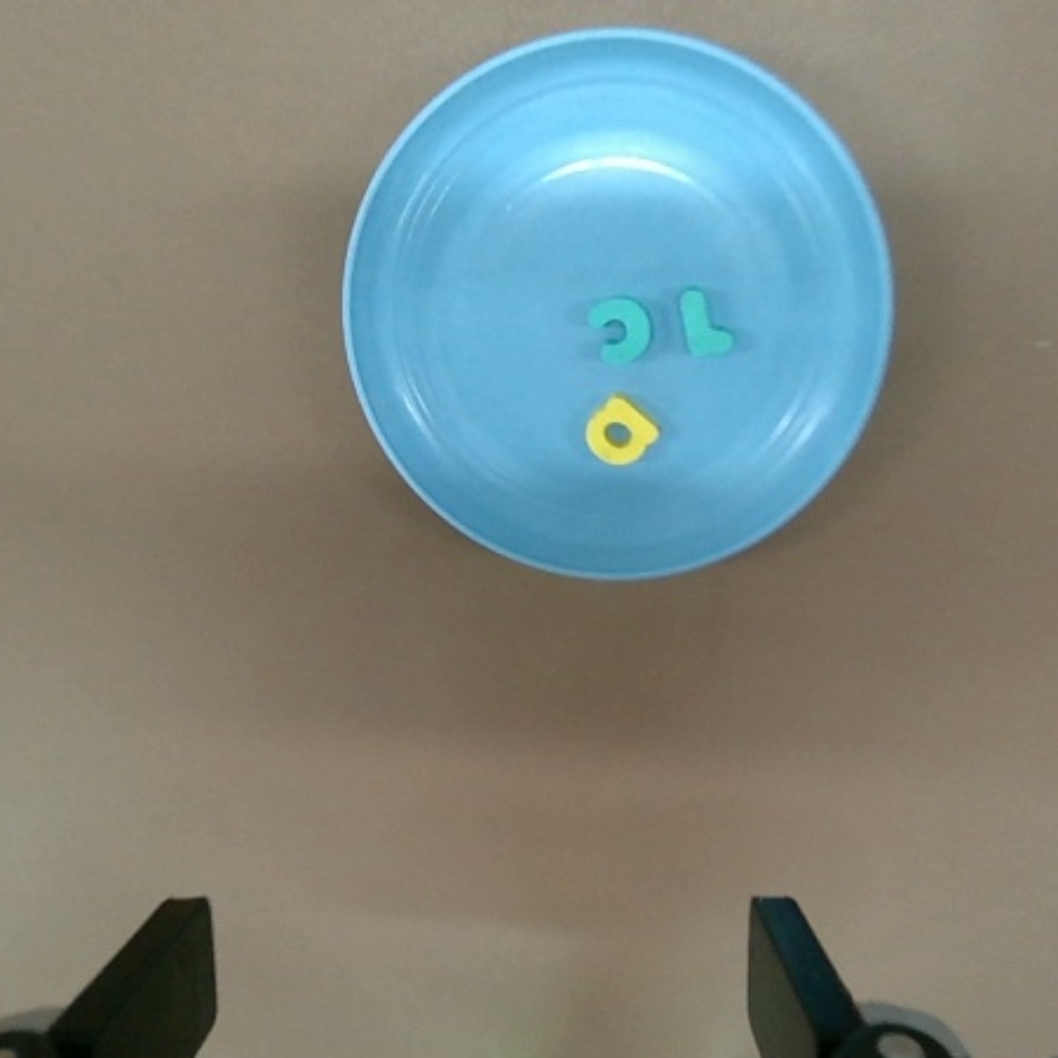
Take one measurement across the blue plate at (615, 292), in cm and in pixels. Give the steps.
True size ≈ 19.4 cm
Opposite edges: (346, 304), (890, 304)
Size in pixels = 890 − 346 = 544 px
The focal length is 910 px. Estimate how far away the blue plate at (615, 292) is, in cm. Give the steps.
Depth = focal length × true size ÷ size in pixels = 910 × 19.4 ÷ 544 = 32.5 cm
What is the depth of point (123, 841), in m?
0.51
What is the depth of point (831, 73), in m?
0.30
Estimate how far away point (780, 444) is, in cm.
35.5
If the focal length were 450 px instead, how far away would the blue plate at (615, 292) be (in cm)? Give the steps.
Depth = focal length × true size ÷ size in pixels = 450 × 19.4 ÷ 544 = 16.0 cm
